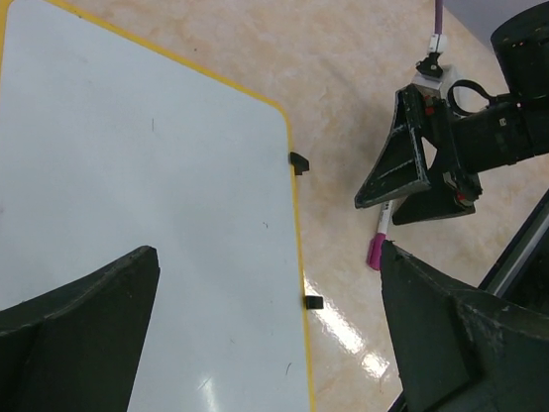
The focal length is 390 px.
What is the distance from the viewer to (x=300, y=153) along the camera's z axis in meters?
0.47

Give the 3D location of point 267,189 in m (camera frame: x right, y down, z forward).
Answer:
(-0.008, -0.016, 0.380)

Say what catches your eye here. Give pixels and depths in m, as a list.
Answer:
- board [169, 214]: 0.289 m

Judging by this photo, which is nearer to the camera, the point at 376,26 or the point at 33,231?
the point at 33,231

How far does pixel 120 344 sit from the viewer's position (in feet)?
0.36

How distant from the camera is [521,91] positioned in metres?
0.32

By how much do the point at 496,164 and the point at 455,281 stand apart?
30.7 cm

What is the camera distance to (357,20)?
0.56 meters

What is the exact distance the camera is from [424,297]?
105 mm

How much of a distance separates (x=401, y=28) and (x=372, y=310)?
416mm

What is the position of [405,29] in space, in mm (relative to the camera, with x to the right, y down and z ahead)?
(196, -264, 579)

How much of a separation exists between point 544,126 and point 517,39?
80mm

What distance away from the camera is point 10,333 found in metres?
0.07

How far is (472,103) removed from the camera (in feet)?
1.86

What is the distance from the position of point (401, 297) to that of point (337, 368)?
313 millimetres

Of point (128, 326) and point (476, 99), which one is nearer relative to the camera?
point (128, 326)

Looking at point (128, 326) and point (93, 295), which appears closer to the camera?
point (93, 295)

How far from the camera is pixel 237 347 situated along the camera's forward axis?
31.4 centimetres
